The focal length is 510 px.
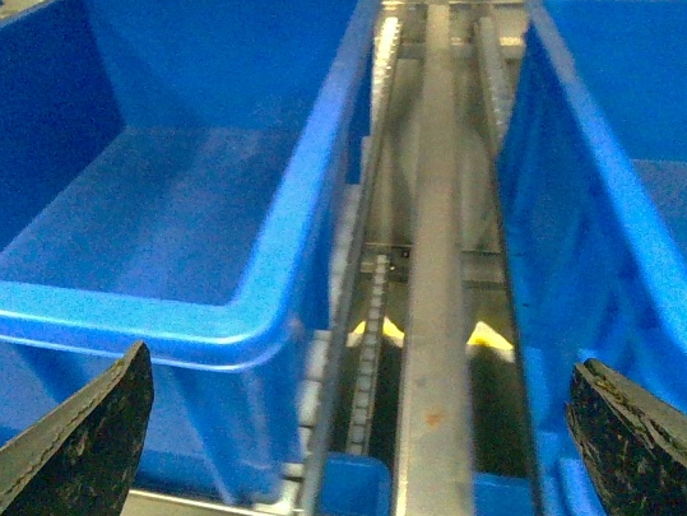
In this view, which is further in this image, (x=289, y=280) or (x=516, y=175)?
(x=516, y=175)

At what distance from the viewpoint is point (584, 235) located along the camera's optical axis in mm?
280

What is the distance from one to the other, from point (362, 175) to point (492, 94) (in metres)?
0.237

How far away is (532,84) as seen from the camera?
45.0 cm

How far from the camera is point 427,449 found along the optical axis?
10.74 inches

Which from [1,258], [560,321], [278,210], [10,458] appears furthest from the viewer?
[1,258]

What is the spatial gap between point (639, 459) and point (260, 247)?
0.147 metres

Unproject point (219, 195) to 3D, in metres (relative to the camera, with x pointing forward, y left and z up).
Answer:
(0.548, 0.135, 0.068)

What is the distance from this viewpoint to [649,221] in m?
0.226

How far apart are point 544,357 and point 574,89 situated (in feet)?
0.585

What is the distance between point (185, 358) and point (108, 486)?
0.293 feet

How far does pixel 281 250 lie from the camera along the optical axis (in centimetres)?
19.8

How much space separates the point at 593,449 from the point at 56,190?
0.587 metres

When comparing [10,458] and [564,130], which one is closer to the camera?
[10,458]

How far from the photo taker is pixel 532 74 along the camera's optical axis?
455mm

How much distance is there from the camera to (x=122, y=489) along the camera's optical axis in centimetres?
8.6

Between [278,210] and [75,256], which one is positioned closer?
[278,210]

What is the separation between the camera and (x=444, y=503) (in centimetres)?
25.1

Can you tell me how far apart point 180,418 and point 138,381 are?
0.143 meters

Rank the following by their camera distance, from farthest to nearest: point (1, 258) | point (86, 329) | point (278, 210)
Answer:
point (1, 258), point (278, 210), point (86, 329)

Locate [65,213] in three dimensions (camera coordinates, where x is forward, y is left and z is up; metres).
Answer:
(0.519, 0.293, 0.047)

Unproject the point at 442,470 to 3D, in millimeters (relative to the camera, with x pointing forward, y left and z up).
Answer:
(264, -51, -110)

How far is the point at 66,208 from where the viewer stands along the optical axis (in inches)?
20.68
